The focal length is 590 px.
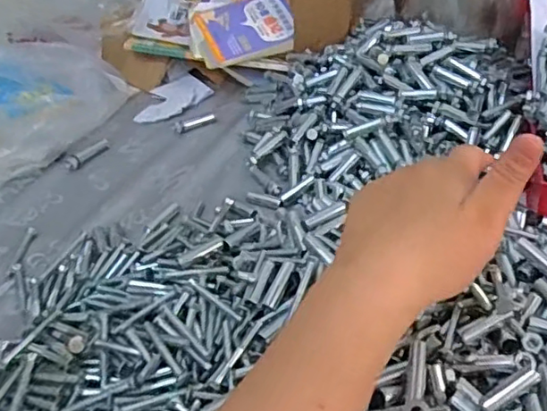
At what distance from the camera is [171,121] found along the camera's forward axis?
0.734 meters

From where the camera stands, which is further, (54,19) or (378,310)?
(54,19)

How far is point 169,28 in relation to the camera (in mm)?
808

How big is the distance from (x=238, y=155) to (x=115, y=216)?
0.143 m

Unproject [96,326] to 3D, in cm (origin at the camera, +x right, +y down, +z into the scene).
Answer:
(-13.0, 8.8, 47.5)

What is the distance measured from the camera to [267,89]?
2.417 ft

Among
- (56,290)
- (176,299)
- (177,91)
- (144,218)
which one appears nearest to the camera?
(176,299)

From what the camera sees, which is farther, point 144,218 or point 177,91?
point 177,91

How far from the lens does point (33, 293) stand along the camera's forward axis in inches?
20.87

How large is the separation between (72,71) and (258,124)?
268 mm

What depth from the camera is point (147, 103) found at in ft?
2.528

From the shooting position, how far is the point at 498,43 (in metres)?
0.646

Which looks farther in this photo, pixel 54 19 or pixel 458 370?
pixel 54 19

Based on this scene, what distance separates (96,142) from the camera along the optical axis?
710mm

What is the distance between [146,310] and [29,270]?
0.152 m

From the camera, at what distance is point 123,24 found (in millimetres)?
789

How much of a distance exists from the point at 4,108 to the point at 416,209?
2.011 ft

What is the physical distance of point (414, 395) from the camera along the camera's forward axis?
0.375m

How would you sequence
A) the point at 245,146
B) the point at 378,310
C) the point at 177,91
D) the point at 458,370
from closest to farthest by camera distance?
the point at 378,310 → the point at 458,370 → the point at 245,146 → the point at 177,91

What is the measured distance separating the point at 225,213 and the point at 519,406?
31.2cm

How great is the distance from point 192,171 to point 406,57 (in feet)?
0.874

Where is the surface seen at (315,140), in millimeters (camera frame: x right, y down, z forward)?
(45, -69, 617)

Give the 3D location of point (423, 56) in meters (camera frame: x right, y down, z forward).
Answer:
(0.166, -0.165, 0.628)
